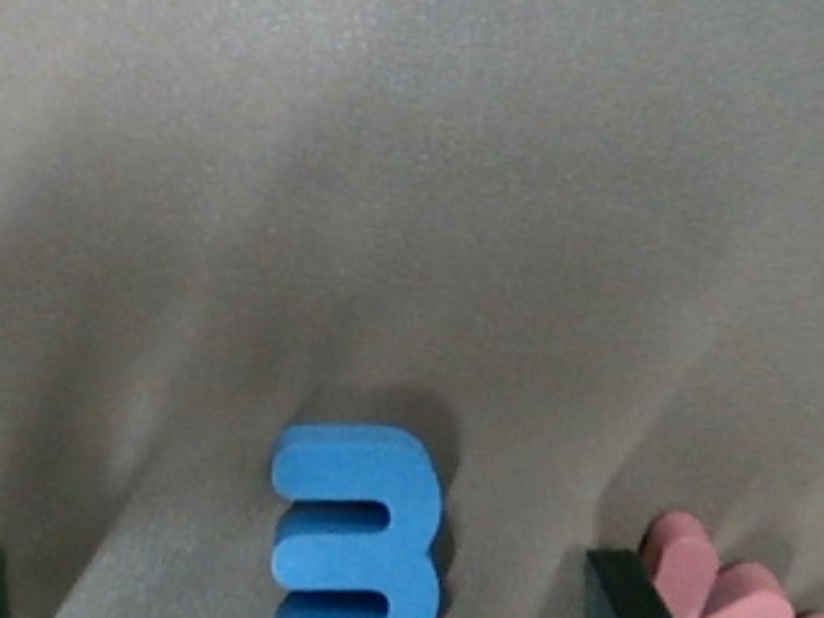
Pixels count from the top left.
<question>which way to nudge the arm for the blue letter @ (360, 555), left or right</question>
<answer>right</answer>
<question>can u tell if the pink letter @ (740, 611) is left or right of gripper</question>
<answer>right</answer>
